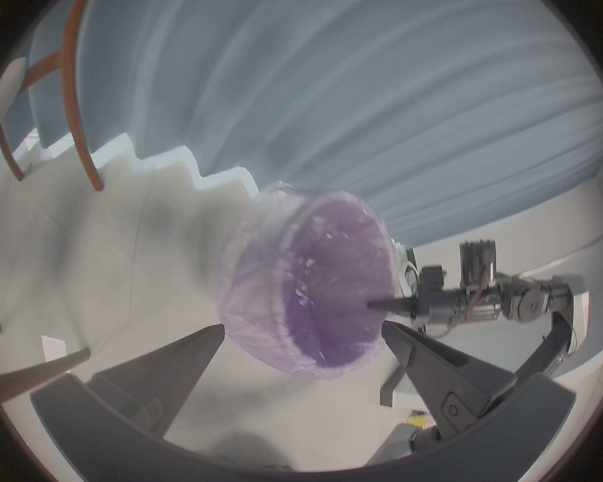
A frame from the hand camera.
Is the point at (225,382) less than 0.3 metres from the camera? no
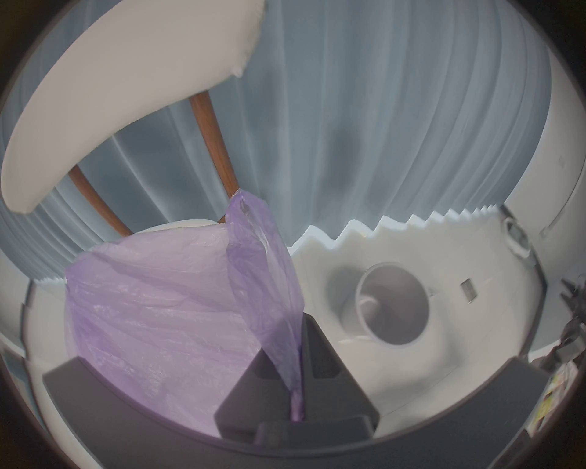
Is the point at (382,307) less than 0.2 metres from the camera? no
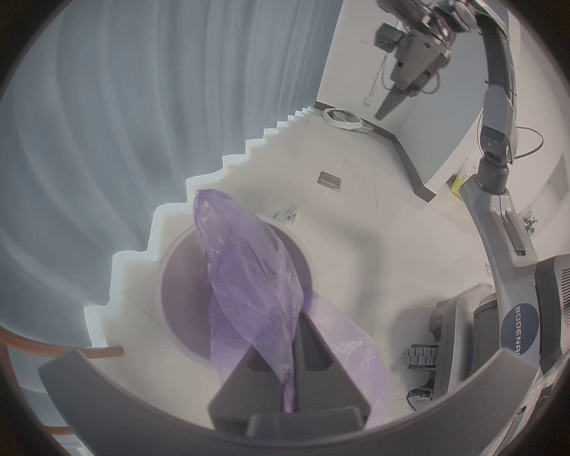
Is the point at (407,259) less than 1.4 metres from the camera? yes
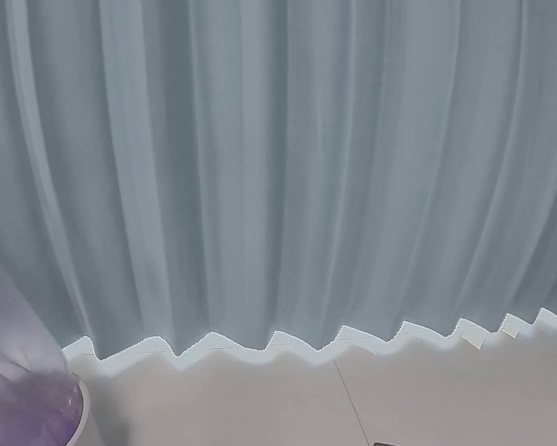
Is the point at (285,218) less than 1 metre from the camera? yes
